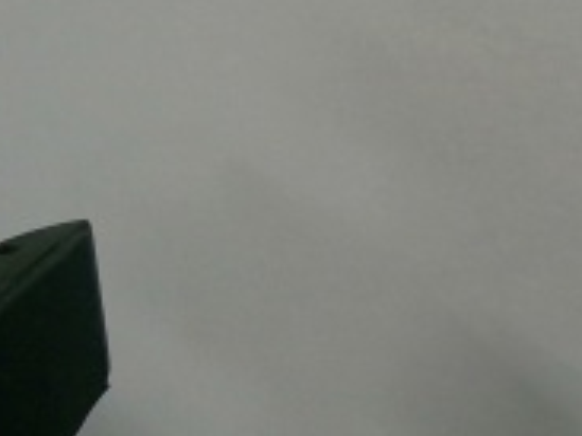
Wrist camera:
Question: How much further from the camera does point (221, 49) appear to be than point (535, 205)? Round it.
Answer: 3 centimetres

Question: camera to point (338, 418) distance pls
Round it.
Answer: 14 centimetres

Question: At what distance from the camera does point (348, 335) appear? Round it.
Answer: 15 centimetres

